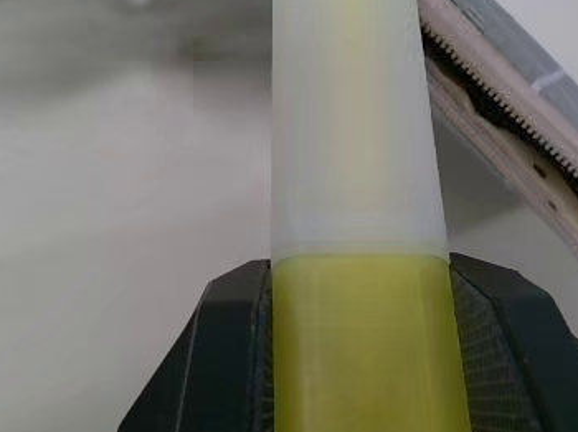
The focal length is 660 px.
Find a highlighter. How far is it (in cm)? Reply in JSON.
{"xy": [370, 398], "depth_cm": 8.0}
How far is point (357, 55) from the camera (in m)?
0.107
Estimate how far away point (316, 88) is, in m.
0.104
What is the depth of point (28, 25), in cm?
21.0
